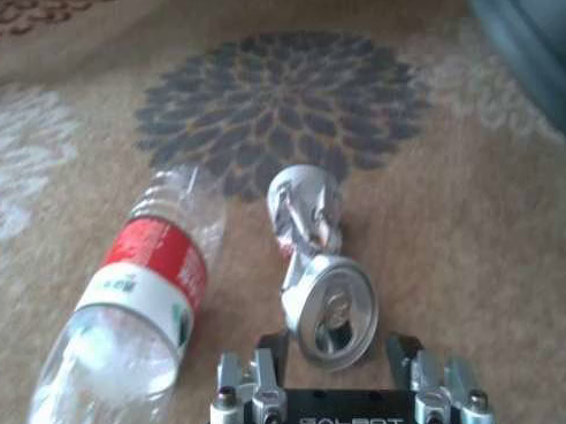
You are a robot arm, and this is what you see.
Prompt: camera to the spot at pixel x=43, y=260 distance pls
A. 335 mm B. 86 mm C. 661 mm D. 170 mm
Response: A. 335 mm

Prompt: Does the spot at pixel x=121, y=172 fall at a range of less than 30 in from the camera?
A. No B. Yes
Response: B. Yes

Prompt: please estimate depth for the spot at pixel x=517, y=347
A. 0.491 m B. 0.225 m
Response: B. 0.225 m

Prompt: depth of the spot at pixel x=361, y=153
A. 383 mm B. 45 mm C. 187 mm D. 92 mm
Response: A. 383 mm

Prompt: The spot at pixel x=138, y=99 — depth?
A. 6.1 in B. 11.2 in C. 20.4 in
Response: C. 20.4 in

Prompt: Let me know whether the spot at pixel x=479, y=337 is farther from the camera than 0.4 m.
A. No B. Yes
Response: A. No

